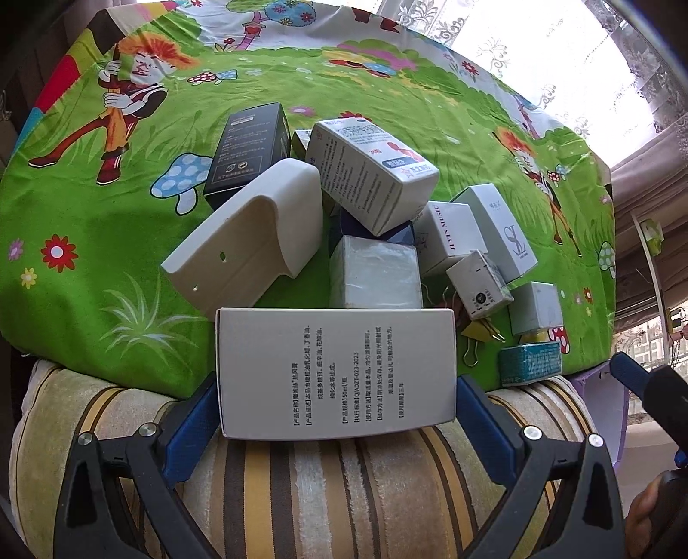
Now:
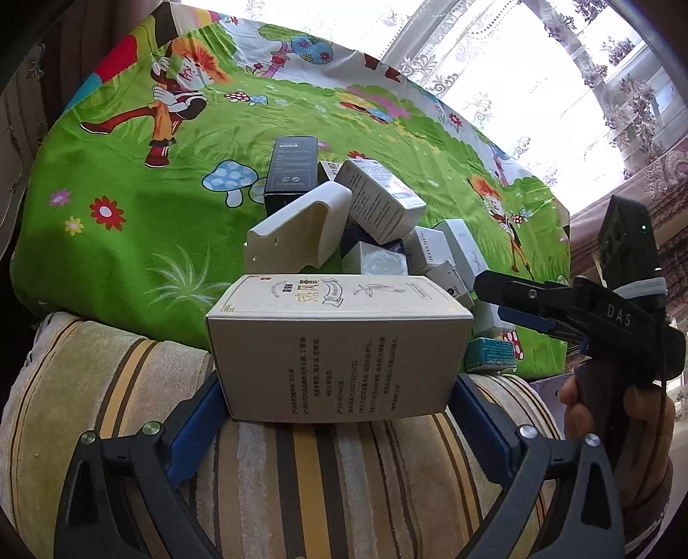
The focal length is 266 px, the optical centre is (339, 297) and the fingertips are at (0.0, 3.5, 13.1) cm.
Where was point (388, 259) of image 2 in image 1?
[388, 256]
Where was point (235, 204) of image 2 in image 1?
[187, 209]
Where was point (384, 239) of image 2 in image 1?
[381, 227]
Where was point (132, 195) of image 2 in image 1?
[83, 224]
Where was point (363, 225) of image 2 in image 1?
[351, 211]
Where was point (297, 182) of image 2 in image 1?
[244, 168]
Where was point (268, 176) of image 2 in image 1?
[213, 168]
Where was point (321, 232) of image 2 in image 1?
[277, 234]
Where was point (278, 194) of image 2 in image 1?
[220, 191]
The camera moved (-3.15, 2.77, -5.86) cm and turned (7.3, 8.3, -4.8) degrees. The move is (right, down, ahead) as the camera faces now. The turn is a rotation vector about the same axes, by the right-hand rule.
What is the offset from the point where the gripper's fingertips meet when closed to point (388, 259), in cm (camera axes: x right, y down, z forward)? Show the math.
Same point in image 1: (388, 256)
Lens distortion: small
With the camera's turn undone = (388, 256) rotated by (-7.3, -8.3, 4.8) degrees = (350, 293)
Disparity in x = 350 - 388 = -38 px
Pixels from centre = 350 - 339 = 11 px
Depth = (focal length × move right - pixels from centre × move ahead) / disparity = (266 × (-3.15) - 11 × (-5.86)) / (-38) = (-837.9 - (-64.46)) / (-38) = -773.44 / (-38) = 20.4 cm
Right of the camera ≈ 3.9 cm
Down from the camera ≈ -3.0 cm
From the fingertips = (right, down, depth) - fingertips = (3.9, -3.0, 20.4) - (0.0, 3.5, 13.1) = (3.9, -6.5, 7.3) cm
Is that point where the fingertips would close? no
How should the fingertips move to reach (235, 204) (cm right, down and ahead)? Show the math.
Same point in image 1: (187, 209)
Lens distortion: too large to triangulate
Depth ≈ 20.0 cm
Right of the camera ≈ -8.7 cm
Down from the camera ≈ -7.8 cm
From the fingertips = (right, down, depth) - fingertips = (-8.7, -7.8, 20.0) - (0.0, 3.5, 13.1) = (-8.7, -11.3, 6.9) cm
Is that point where the fingertips would close? no
